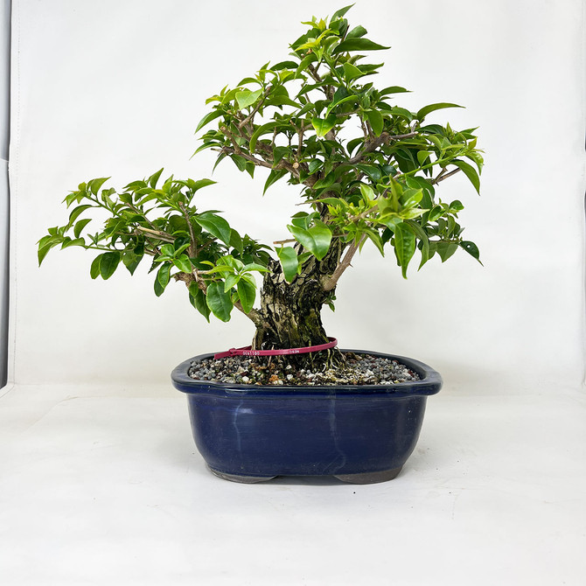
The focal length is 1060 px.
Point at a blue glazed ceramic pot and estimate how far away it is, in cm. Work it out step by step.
Location: (308, 426)
Opposite edges: (192, 426), (421, 423)
Span in pixels = sqrt((421 - 192)^2 + (426 - 423)^2) = 229 px
Actual span ≈ 21.5 cm
Distance = focal length * actual span / span in pixels = 1060 * 21.5 / 229 = 99.5 cm
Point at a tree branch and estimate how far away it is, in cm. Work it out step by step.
Location: (378, 143)
Opposite edges: (348, 161), (417, 132)
Span in pixels = sqrt((417 - 348)^2 + (161 - 132)^2) = 75 px
Actual span ≈ 7.0 cm
Distance = focal length * actual span / span in pixels = 1060 * 7.0 / 75 = 98.9 cm
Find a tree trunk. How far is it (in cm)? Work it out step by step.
Location: (297, 308)
Opposite edges: (287, 358), (332, 243)
Span in pixels = sqrt((332 - 287)^2 + (358 - 243)^2) = 123 px
Actual span ≈ 12.6 cm
Distance = focal length * actual span / span in pixels = 1060 * 12.6 / 123 = 108.6 cm
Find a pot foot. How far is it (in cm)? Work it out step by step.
Location: (241, 477)
Opposite edges: (210, 470), (275, 477)
Span in pixels = sqrt((275 - 210)^2 + (477 - 470)^2) = 65 px
Actual span ≈ 6.2 cm
Distance = focal length * actual span / span in pixels = 1060 * 6.2 / 65 = 101.1 cm
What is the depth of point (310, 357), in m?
1.072
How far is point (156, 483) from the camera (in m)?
1.021
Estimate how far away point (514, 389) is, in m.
1.411
